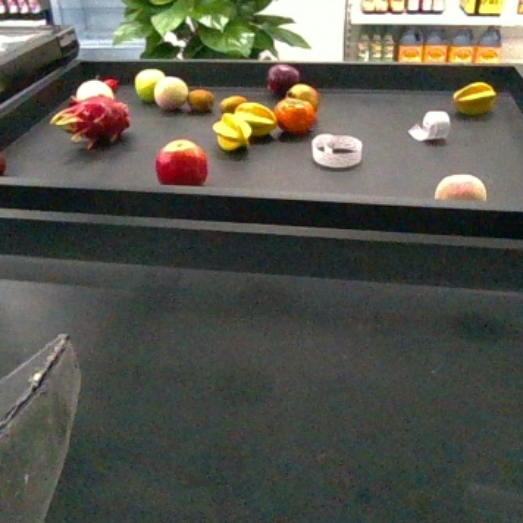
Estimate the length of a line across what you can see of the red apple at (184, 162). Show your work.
True span ≈ 8.8 cm
Edges: (156, 162), (206, 162)
Span in pixels = 206 − 156 = 50 px
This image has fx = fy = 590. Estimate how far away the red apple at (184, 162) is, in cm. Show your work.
Distance = focal length × true span ÷ span in pixels = 590 × 8.8 ÷ 50 = 103.8 cm
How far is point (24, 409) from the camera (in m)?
0.080
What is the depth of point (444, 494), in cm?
54.2
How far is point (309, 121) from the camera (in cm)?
128.0
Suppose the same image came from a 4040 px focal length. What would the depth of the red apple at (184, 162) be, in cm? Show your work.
Distance = focal length × true span ÷ span in pixels = 4040 × 8.8 ÷ 50 = 711.0 cm
